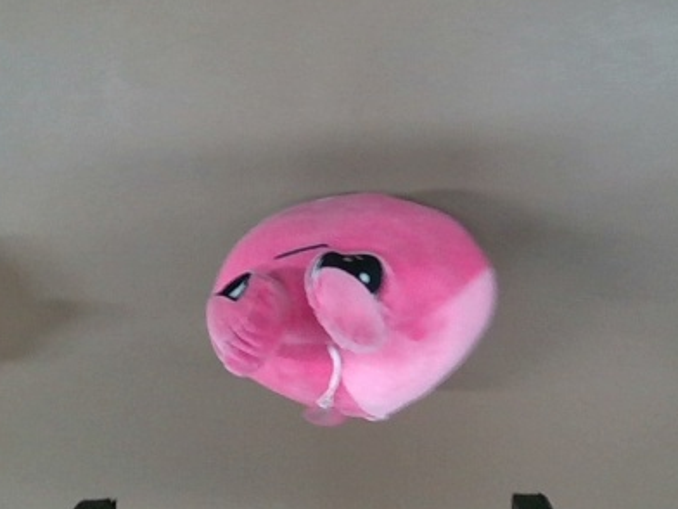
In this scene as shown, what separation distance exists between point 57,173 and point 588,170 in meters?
0.43

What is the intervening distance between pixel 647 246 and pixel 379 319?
0.23 meters

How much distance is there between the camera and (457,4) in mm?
462

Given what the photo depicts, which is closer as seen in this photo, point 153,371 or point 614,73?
point 614,73

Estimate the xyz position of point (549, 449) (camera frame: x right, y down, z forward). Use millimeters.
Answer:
(164, 152, 515)

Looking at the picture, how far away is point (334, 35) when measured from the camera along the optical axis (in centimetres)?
49.0

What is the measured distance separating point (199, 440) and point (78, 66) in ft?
1.09

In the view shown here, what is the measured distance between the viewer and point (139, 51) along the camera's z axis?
1.745 ft

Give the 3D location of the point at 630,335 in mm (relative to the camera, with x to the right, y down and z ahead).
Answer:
(213, 59, 480)

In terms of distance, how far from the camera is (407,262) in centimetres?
37.2

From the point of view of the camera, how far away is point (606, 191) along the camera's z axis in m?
0.46

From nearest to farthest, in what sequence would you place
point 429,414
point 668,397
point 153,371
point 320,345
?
point 320,345
point 668,397
point 429,414
point 153,371

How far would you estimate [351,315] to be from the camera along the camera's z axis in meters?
0.33

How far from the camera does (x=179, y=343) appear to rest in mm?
581

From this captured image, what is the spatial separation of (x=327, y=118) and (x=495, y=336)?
20.8 centimetres

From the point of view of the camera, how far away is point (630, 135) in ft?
1.48

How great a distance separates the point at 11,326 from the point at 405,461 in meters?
0.38

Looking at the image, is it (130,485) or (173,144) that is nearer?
(173,144)

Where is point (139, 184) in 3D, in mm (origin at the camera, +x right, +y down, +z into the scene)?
(-164, -58, 557)

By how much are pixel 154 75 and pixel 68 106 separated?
0.09 meters

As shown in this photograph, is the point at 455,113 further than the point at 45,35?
No

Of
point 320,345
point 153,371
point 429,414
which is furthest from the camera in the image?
point 153,371

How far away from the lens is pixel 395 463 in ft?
1.81
